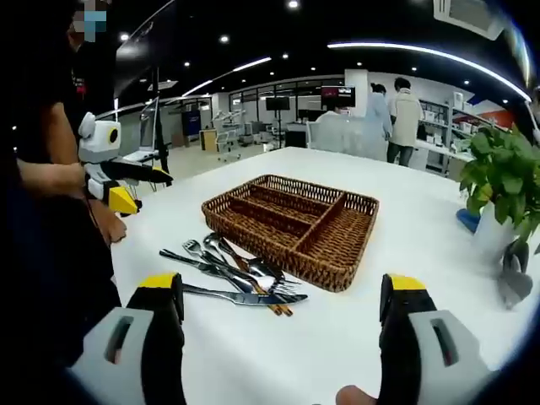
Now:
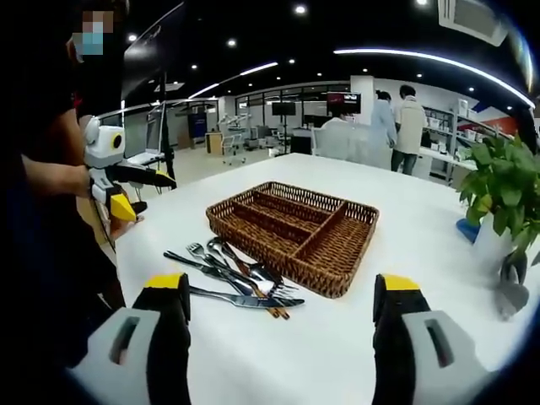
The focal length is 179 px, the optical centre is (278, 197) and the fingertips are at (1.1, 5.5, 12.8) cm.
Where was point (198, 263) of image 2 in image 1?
[195, 261]
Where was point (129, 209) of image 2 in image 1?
[129, 201]
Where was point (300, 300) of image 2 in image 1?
[303, 296]
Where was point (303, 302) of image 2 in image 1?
[306, 297]
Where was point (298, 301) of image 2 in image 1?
[301, 297]
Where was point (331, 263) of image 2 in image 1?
[332, 256]
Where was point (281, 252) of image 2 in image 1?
[281, 246]
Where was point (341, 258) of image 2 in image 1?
[343, 250]
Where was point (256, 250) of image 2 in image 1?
[254, 244]
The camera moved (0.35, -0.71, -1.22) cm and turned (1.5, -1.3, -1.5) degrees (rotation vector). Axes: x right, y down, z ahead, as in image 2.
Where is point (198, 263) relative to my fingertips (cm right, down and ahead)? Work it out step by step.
Match in image 1: (195, 261)
Lens distortion: too large to triangulate
Depth ≈ 31.1 cm
Right of the camera ≈ -15.9 cm
Down from the camera ≈ 13.1 cm
Offset = (right, down, depth) - fingertips = (-15.9, 13.1, 31.1) - (1.1, 5.5, 12.8) = (-17.0, 7.6, 18.3) cm
Is that point where the fingertips would close? no
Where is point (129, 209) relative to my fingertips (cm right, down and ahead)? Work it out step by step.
Match in image 1: (129, 201)
Lens distortion: too large to triangulate
Depth ≈ 14.7 cm
Right of the camera ≈ -16.7 cm
Down from the camera ≈ 1.3 cm
Offset = (right, down, depth) - fingertips = (-16.7, 1.3, 14.7) - (1.1, 5.5, 12.8) = (-17.8, -4.2, 1.9) cm
Is that point where the fingertips would close? no
